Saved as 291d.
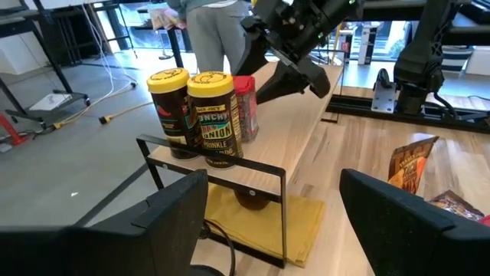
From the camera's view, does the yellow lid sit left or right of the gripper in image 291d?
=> Left.
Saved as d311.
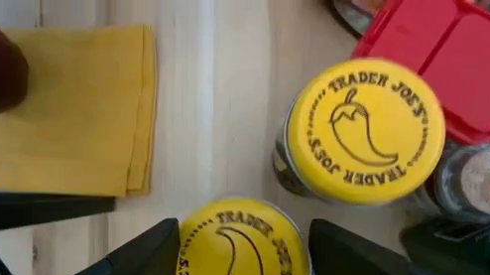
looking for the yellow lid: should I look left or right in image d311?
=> Right.
